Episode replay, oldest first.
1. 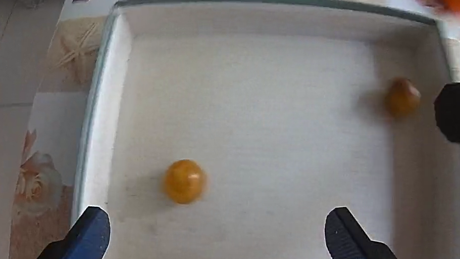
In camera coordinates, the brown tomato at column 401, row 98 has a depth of 0.163 meters.
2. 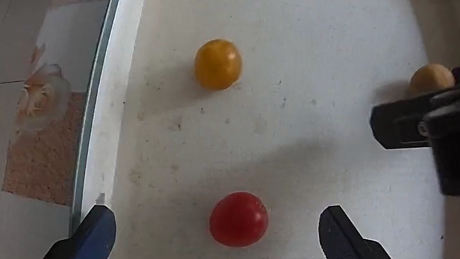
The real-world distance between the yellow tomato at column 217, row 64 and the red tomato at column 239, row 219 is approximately 0.066 meters.
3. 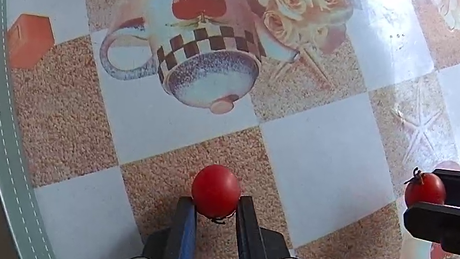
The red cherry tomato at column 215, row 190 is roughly 0.019 meters across.
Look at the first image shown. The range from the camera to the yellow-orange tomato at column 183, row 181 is 0.152 meters.
